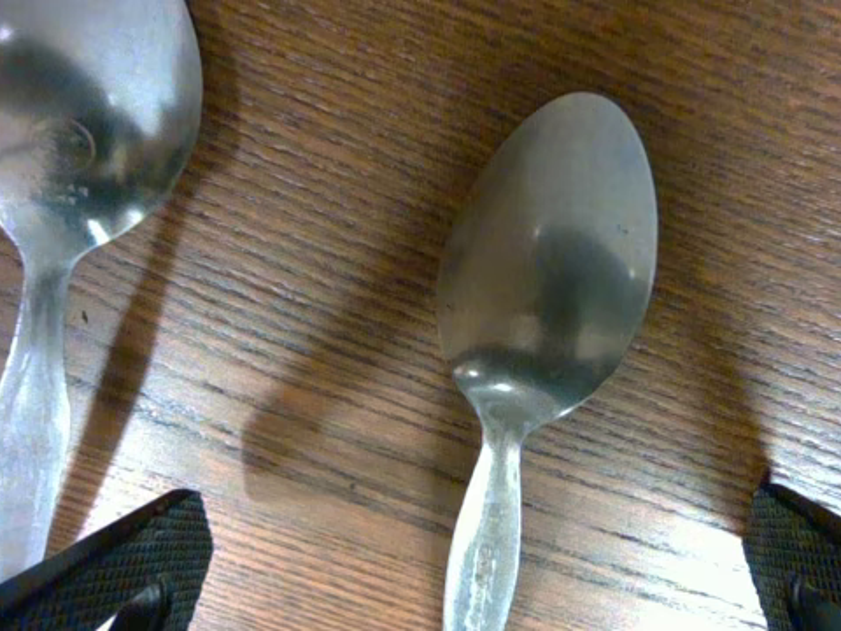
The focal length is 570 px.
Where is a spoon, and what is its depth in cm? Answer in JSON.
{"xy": [547, 263], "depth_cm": 7.2}
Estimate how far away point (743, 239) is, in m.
0.082
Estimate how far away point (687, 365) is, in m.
0.089
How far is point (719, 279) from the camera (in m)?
0.084
